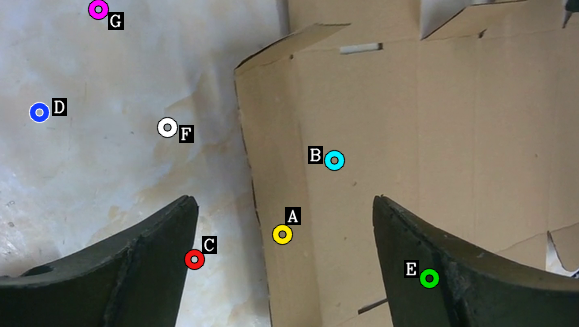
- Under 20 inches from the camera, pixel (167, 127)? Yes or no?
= Yes
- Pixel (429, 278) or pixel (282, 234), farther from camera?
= pixel (282, 234)
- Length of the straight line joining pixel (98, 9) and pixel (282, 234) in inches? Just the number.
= 5.6
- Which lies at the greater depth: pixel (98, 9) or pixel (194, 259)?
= pixel (194, 259)
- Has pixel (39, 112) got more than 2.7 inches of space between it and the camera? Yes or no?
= Yes
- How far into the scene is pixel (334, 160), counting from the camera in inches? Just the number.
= 8.4
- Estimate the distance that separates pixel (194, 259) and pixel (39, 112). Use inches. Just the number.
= 4.1
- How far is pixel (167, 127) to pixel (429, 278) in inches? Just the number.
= 5.3
